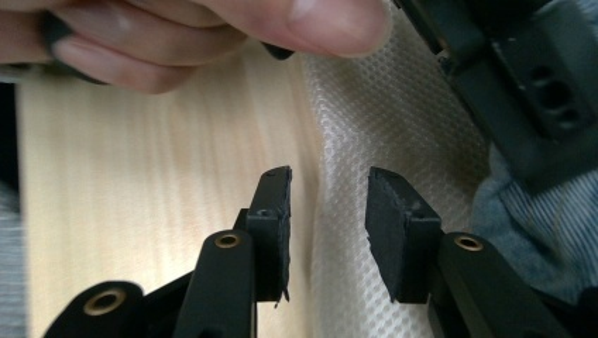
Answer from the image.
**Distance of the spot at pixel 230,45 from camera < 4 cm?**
no

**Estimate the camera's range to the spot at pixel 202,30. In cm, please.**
7.6 cm

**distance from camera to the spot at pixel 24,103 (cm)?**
14.3 cm

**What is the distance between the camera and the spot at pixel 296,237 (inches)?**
5.1 in

